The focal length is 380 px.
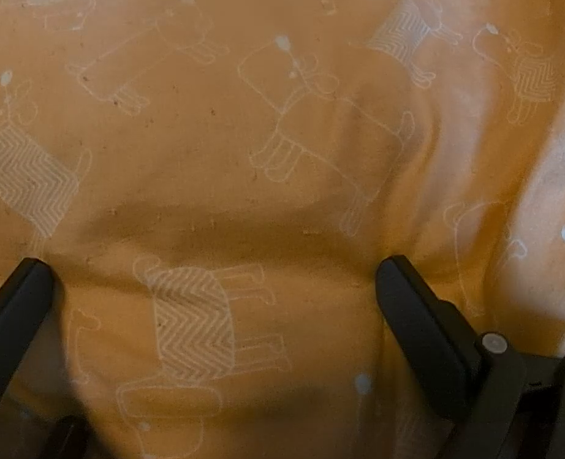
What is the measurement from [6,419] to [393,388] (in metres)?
0.118

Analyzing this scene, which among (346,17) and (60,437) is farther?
(346,17)

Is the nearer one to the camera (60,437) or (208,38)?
(60,437)

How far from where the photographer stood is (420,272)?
0.112 metres

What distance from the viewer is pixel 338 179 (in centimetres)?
11.1

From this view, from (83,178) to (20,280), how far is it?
37 millimetres

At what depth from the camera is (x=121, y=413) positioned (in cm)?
9.3

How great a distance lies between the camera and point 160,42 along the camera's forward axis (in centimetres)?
11.6

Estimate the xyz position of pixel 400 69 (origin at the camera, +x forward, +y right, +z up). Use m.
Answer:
(0.121, 0.044, 0.054)

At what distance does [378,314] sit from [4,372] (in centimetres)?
10.5

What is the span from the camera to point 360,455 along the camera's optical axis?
9.8cm

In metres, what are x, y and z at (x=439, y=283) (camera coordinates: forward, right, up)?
(0.111, 0.049, -0.018)

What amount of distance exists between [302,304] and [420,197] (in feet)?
0.162

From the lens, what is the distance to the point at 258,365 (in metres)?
0.101

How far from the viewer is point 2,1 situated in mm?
114

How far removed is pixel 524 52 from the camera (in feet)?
0.407

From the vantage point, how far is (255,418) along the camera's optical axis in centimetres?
9.8

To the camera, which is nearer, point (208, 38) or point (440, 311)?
point (440, 311)

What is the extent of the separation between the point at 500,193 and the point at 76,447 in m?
0.151

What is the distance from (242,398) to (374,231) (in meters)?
0.061

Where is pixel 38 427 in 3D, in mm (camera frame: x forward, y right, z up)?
(89, -70, -66)
